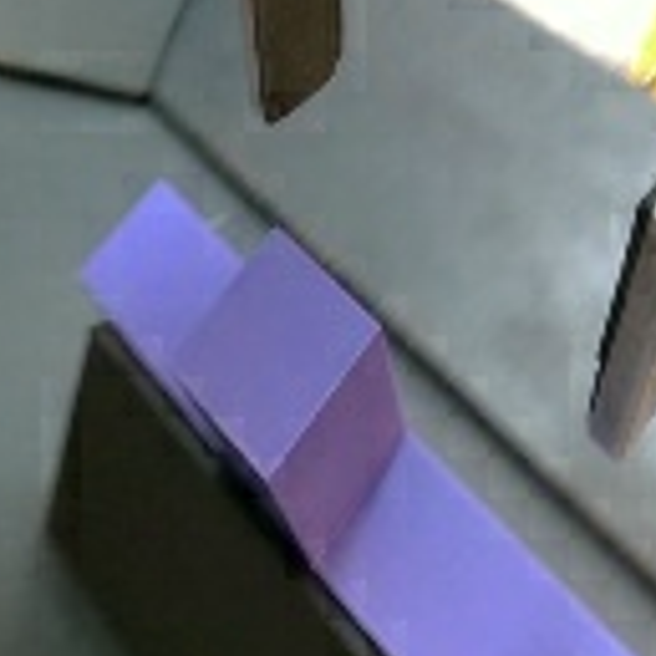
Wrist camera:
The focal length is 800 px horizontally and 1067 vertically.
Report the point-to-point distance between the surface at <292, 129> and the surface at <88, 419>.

32.4 cm

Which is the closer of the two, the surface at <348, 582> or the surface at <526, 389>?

the surface at <348, 582>

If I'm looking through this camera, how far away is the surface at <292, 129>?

50.6 cm

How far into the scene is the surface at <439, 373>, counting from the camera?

41.1 cm

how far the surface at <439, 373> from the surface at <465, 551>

25.5 cm

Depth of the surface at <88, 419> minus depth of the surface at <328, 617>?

4.4 cm

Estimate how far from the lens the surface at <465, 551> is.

15.9 cm

